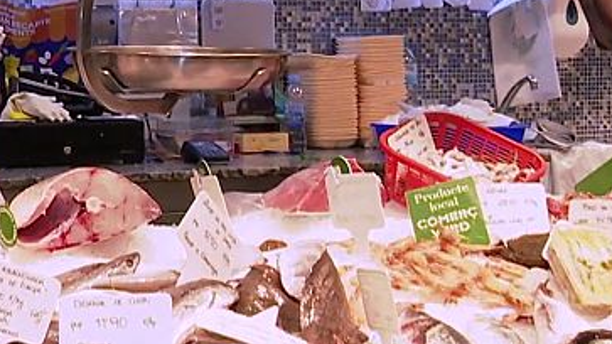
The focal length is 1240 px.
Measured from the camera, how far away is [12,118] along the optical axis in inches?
179

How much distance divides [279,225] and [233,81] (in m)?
0.59

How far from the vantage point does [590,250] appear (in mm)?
2037

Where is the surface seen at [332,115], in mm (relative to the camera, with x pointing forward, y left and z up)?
(5103, -111, 232)

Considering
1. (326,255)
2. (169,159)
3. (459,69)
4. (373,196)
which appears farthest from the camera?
(459,69)

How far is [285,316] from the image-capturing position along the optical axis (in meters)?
1.80

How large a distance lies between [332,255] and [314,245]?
38mm

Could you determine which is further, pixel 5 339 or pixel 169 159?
pixel 169 159

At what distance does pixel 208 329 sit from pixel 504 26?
4.26 meters

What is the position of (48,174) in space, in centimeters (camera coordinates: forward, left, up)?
(422, 87, -1)

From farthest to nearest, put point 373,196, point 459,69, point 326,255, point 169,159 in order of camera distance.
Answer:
point 459,69
point 169,159
point 373,196
point 326,255

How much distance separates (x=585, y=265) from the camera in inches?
78.5

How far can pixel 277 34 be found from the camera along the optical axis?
5434 millimetres

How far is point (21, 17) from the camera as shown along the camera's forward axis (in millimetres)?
4916

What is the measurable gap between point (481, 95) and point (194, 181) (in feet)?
12.5

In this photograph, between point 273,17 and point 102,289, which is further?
point 273,17

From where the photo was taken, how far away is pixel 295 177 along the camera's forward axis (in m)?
2.64

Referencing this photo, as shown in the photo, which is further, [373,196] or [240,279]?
[373,196]

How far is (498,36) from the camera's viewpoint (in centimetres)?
575

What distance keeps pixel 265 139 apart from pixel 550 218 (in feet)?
8.54

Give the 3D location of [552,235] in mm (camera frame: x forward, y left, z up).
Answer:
(2118, -416, -106)

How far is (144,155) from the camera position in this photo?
4579mm

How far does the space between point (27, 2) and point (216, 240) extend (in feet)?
10.6
